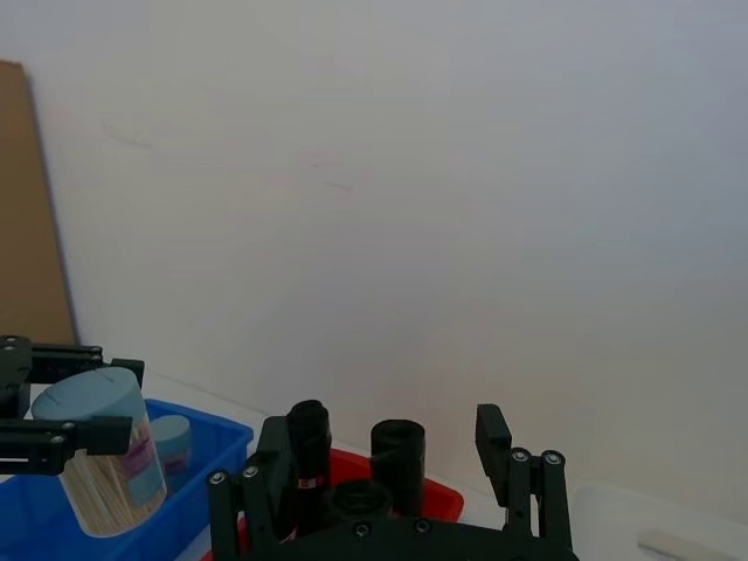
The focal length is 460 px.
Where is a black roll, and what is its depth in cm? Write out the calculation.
Location: (399, 441)
Endpoints: (370, 466), (423, 468)
Size in the image = sqrt((423 - 370)**2 + (468 - 466)**2) = 53 px
Actual size ~ 4.5 cm
Depth = focal length * actual size / size in the image = 460 * 4.5 / 53 = 39.1 cm
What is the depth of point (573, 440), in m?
0.475
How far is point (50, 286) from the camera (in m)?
0.779
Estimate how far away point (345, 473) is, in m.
0.500
